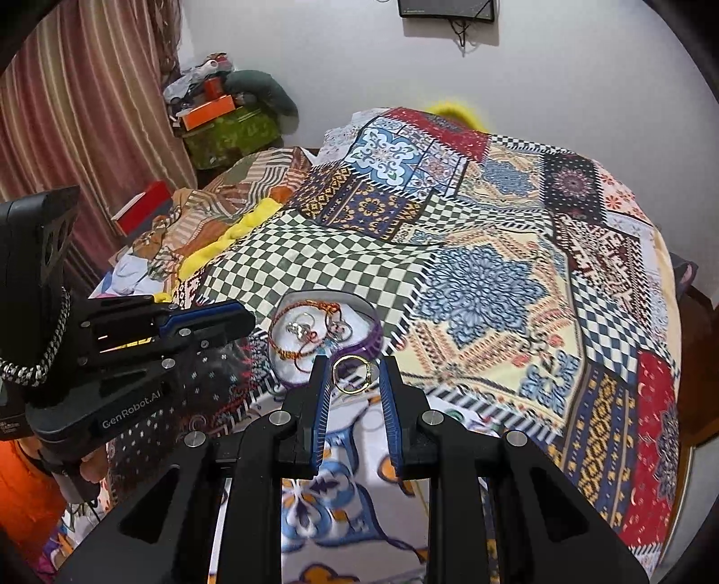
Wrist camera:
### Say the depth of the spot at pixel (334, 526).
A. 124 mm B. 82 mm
A

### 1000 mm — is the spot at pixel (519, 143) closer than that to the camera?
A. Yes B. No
A

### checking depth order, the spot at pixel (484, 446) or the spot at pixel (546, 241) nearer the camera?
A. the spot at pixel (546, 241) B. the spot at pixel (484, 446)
B

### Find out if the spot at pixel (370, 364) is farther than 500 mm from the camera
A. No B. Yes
A

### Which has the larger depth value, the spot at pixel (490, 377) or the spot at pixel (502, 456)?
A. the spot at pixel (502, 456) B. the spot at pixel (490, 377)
B

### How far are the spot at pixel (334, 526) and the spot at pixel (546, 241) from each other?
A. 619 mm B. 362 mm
B

